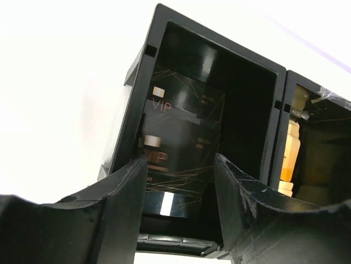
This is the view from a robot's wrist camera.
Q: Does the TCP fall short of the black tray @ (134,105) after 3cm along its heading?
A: No
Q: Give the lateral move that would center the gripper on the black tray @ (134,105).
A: Left: 2.9cm
